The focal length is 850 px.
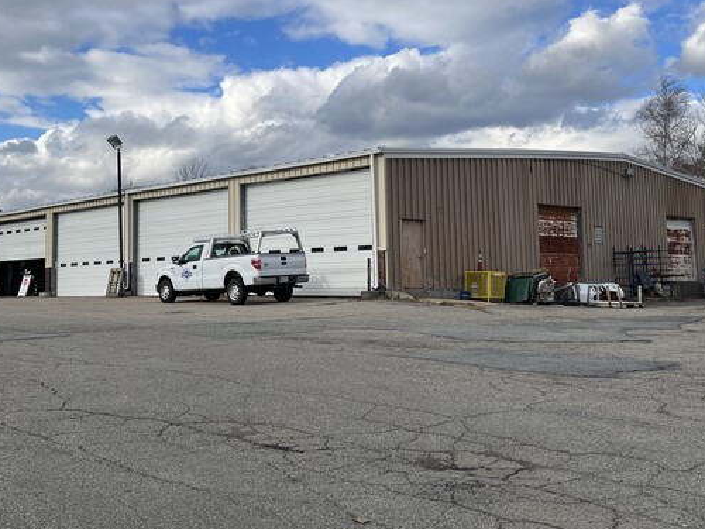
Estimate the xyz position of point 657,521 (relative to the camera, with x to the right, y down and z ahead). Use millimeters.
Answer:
(1622, 1360, 4691)

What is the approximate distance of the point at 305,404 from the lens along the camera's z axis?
25.9 feet

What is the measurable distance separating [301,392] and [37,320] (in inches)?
488

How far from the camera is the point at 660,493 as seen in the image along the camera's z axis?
17.1 feet

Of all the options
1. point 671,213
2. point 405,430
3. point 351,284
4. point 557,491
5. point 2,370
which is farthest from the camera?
point 671,213

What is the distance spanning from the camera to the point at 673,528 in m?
4.58

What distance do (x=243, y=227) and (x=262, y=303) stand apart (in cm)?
652

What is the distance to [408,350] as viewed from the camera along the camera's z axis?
481 inches

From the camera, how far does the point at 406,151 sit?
26568 mm

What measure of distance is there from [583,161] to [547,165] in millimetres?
2214

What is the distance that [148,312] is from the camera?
74.7 ft

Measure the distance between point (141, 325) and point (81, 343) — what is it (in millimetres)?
4221

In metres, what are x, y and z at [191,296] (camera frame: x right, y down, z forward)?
(-5.77, 1.15, 30.50)

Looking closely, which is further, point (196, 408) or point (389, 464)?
point (196, 408)

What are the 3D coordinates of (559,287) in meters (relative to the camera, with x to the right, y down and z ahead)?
(6.86, 0.73, 28.71)

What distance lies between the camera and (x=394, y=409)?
7683 mm

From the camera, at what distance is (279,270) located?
24140mm

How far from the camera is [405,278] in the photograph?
2659cm

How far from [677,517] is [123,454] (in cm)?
360

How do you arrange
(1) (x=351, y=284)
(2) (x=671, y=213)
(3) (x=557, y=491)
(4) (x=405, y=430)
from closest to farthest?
(3) (x=557, y=491), (4) (x=405, y=430), (1) (x=351, y=284), (2) (x=671, y=213)

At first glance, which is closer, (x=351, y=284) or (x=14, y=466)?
(x=14, y=466)

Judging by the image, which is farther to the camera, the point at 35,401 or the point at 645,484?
the point at 35,401

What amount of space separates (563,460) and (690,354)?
6.92 metres
